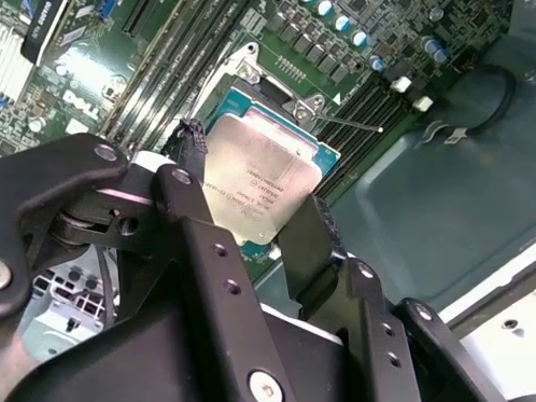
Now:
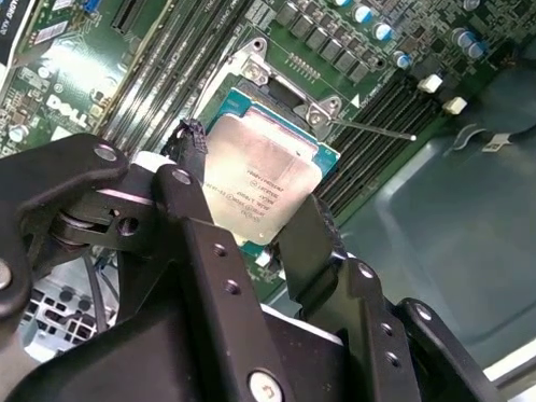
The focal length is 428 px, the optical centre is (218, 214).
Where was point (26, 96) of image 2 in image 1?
[45, 91]
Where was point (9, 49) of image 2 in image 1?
[38, 50]
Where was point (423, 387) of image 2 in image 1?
on the gripper
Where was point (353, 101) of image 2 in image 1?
[335, 99]
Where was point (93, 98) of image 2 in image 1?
[104, 94]
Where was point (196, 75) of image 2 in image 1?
[196, 75]
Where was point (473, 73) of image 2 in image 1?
[439, 76]
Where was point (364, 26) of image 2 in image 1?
[343, 33]
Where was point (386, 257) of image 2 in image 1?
[365, 240]
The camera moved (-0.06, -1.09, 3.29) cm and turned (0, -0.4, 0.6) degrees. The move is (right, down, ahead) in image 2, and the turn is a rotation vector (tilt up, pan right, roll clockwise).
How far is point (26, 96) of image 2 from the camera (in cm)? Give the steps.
Match in image 1: (45, 91)
Lens distortion: small
Without the rotation = (45, 91) rotated by (0, 0.4, -0.6) degrees = (47, 93)
Disparity in x = 47 - 26 = 21 px
Pixels from centre = 47 - 218 = -171 px
Depth = (focal length · move right - pixels from centre · move ahead) / disparity = (428 · (-0.06) - (-171) · 3.29) / 21 = (-25.68 - (-562.59)) / 21 = 536.91 / 21 = 25.6 cm
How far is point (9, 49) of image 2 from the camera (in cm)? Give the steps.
Match in image 1: (38, 50)
Lens distortion: small
Without the rotation = (38, 50) rotated by (0, 0.4, -0.6) degrees = (40, 52)
Disparity in x = 40 - 9 = 31 px
Pixels from centre = 40 - 218 = -178 px
Depth = (focal length · move right - pixels from centre · move ahead) / disparity = (428 · (-0.06) - (-178) · 3.29) / 31 = (-25.68 - (-585.62)) / 31 = 559.94 / 31 = 18.1 cm
